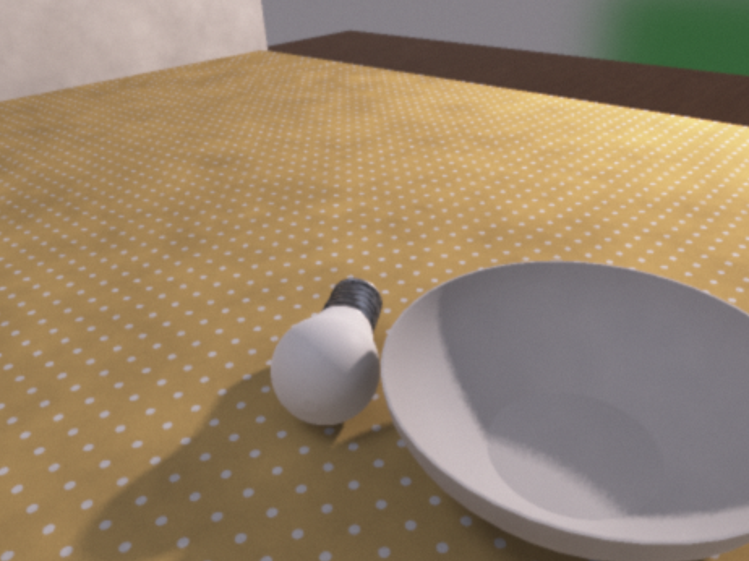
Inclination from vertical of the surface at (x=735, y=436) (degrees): 49
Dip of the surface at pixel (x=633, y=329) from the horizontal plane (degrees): 47
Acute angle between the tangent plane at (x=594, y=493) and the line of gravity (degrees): 90
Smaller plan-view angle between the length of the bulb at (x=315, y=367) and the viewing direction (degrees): 14
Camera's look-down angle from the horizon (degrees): 30
